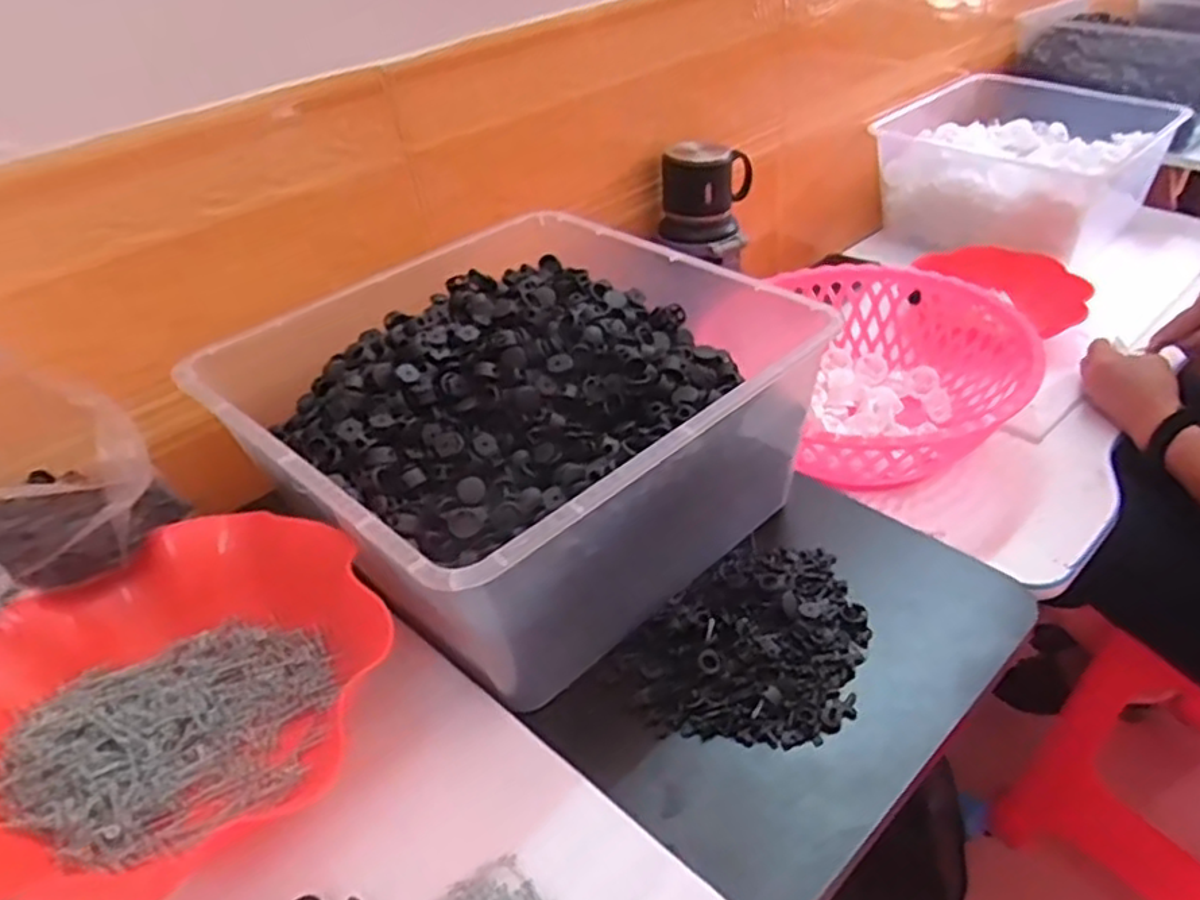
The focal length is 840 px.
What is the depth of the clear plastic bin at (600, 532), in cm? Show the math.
Opposite edges: (461, 667), (831, 309)
Actual size ≈ 33.2 cm
Size in the image = √((831 - 461)² + (667 - 309)²) = 515 px
Distance = focal length × actual size / size in the image = 840 × 33.2 / 515 = 54.2 cm
